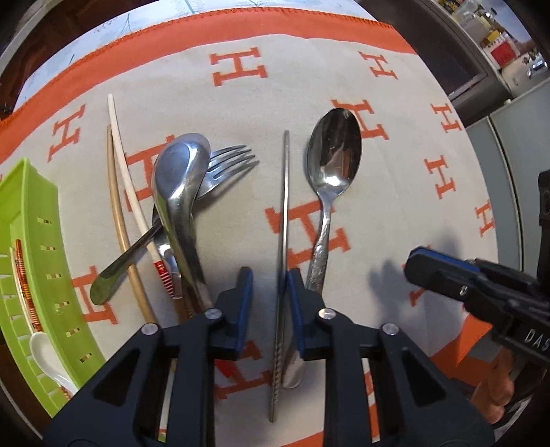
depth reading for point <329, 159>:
130 mm
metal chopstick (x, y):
<284, 219>
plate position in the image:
not in the image
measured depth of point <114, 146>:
122 mm
